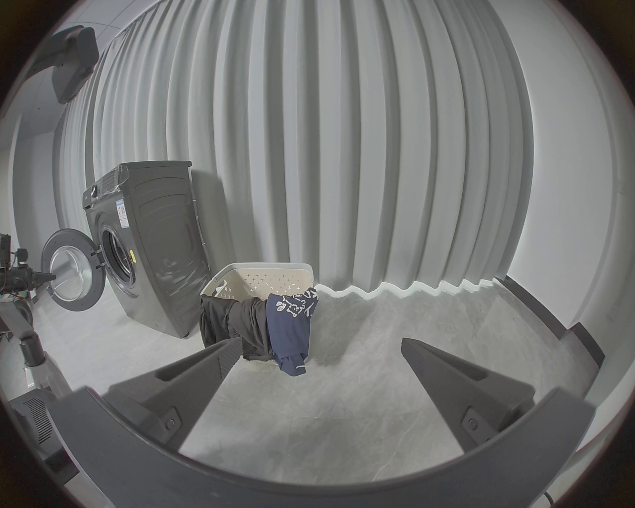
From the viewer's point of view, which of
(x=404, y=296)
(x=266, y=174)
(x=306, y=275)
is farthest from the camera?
(x=404, y=296)

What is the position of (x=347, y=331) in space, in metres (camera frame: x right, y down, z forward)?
(0.146, 0.382, 0.794)

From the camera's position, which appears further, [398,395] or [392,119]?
[392,119]

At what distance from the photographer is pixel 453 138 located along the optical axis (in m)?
0.675

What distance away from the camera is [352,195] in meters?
0.888

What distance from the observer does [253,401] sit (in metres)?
0.475

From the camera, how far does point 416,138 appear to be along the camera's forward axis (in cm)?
71.6

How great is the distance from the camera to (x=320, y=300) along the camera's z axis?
3.364ft

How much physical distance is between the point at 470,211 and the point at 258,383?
4.649 ft

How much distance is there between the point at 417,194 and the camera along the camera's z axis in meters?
0.828

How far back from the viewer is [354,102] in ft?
2.255

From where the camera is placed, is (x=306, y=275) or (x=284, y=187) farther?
(x=284, y=187)

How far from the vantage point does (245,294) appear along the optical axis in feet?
2.485

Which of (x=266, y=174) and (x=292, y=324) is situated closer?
(x=292, y=324)

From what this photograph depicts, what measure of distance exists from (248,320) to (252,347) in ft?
0.328

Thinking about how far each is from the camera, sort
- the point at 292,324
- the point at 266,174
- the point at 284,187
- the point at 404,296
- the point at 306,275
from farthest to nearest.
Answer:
the point at 404,296
the point at 284,187
the point at 266,174
the point at 306,275
the point at 292,324

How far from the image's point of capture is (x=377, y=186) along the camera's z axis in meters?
0.824

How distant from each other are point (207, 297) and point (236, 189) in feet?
2.137

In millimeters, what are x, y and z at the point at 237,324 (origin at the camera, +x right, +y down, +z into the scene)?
(-236, 209, 459)

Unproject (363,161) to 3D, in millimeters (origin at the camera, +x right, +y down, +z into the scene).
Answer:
(238, -486, 824)

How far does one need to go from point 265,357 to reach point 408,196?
100.0 cm

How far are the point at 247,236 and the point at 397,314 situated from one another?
988 mm

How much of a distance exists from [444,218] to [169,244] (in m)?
1.453
